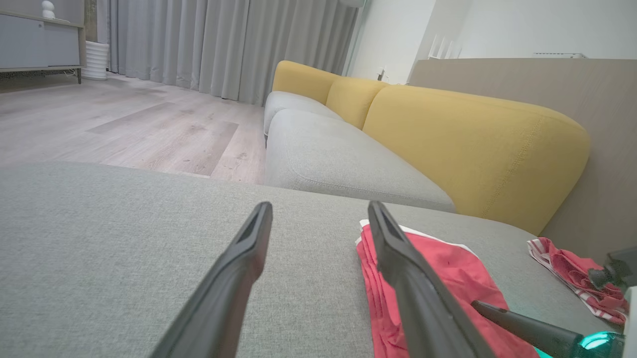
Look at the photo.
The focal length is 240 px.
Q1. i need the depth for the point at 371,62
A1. 2.475 m

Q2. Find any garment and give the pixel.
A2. 448,269

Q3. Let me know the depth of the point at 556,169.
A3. 0.672 m

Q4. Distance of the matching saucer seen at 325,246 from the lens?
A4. Not in the image

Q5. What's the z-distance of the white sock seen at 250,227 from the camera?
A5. Not in this picture

